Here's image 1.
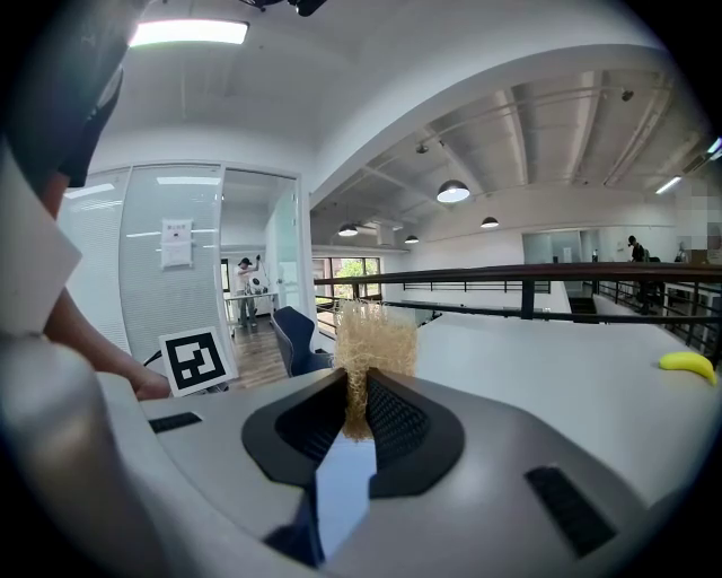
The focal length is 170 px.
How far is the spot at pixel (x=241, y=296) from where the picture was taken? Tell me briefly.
Roughly 329 centimetres from the viewpoint.

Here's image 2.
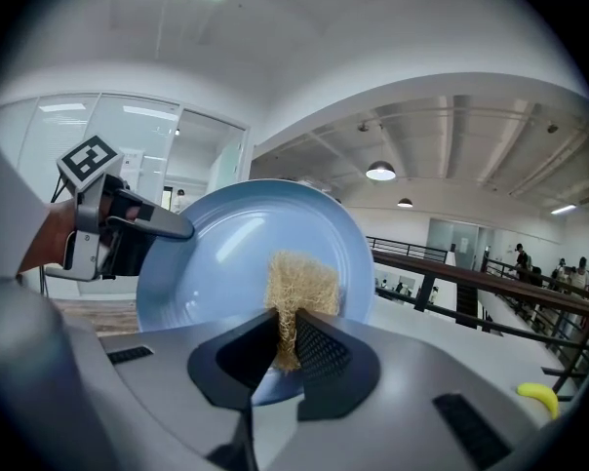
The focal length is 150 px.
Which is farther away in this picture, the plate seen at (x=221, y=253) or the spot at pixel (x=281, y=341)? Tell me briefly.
I'd go with the plate seen at (x=221, y=253).

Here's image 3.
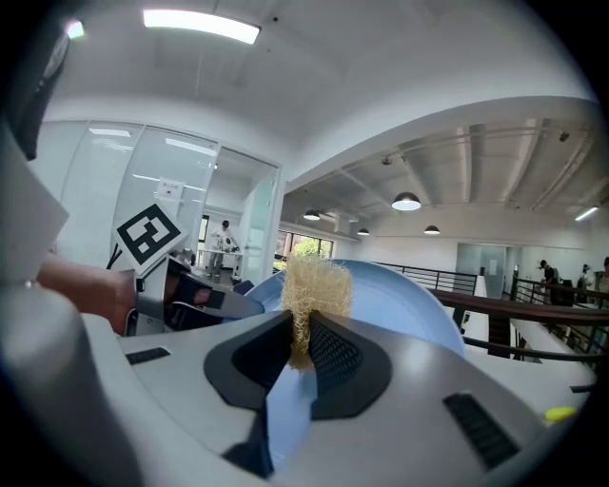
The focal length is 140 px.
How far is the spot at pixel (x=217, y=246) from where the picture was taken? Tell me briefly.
Roughly 365 centimetres from the viewpoint.

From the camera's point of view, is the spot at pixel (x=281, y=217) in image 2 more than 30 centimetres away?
No

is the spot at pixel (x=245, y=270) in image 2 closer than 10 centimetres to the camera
No

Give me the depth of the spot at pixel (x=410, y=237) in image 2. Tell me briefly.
It's roughly 511 centimetres from the lens.

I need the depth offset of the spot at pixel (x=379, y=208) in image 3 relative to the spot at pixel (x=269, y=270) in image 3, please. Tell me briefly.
It's 371 centimetres farther away.

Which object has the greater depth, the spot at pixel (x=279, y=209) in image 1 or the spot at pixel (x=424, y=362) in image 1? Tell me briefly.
The spot at pixel (x=279, y=209) in image 1, I'd say.

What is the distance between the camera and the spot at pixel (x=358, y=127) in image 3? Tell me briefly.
120 centimetres or so.

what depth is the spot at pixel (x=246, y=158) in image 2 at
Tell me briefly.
I'd say 194 centimetres.

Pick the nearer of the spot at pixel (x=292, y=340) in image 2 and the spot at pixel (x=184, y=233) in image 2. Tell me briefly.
It looks like the spot at pixel (x=292, y=340) in image 2 is nearer.

